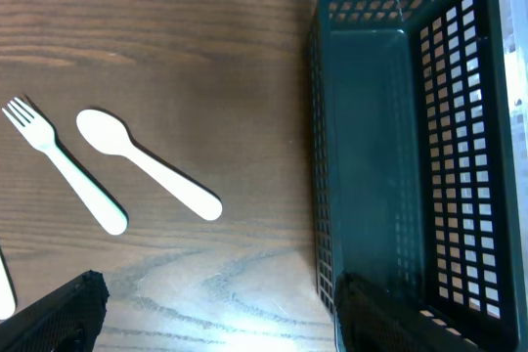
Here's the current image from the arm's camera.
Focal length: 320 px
(1) Do we move right or left to line up with the black basket @ (418,223)?
Solution: Right
(2) Does the end effector need a leftward or rightward shift to align with the white spoon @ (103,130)?
Solution: Left
(3) What's the range from the camera to the black basket @ (418,223)? I need it in centimetres.
Solution: Approximately 29.6 cm
(4) What advance is still needed to bring the fingertips level with the white spoon? I need it in centimetres.
Solution: Approximately 22.0 cm
